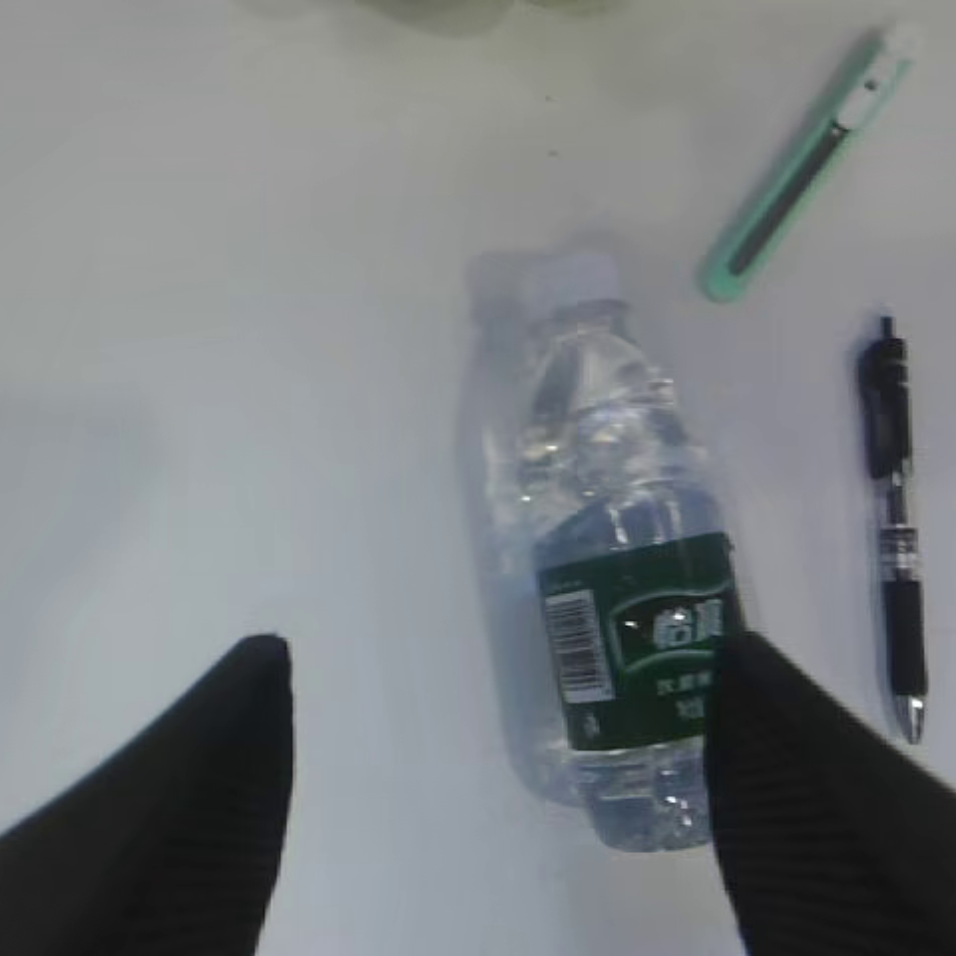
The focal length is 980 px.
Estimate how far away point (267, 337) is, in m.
0.334
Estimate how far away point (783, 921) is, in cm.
9.5
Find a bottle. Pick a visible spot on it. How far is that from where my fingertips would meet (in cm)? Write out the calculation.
Where the fingertips would meet: at (501, 703), depth ~ 12.0 cm
Bottle: at (638, 596), depth ~ 27.4 cm
Ahead = object depth - fingertip depth = 27.4 - 12.0 = 15.4 cm
Right of the fingertips ~ 4.1 cm
Down from the fingertips ~ 1.0 cm
Total distance = sqrt(ahead**2 + right**2 + down**2) = sqrt(15.4**2 + 4.1**2 + 1.0**2) = 16.0 cm
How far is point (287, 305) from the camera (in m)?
0.336
